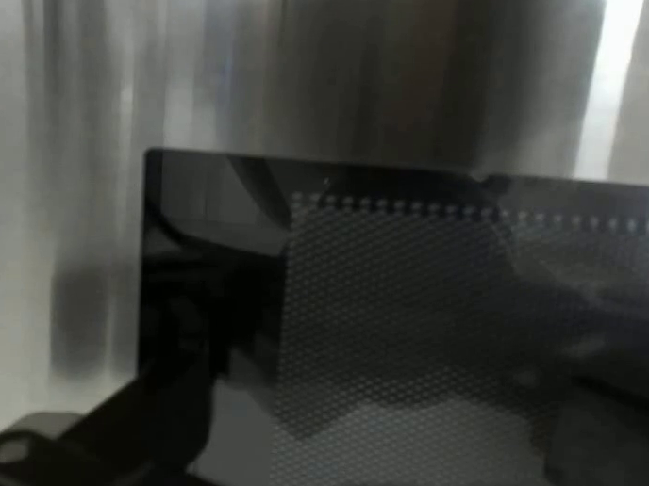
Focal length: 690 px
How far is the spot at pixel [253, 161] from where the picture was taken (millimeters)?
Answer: Around 135mm.
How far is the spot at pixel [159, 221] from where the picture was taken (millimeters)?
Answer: Around 137mm.
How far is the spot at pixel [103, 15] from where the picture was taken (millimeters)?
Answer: Around 126mm.
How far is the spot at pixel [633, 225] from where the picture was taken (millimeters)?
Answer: Around 141mm.
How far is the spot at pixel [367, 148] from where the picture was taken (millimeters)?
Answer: Around 135mm.
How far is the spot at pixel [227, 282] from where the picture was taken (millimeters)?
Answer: Around 141mm.
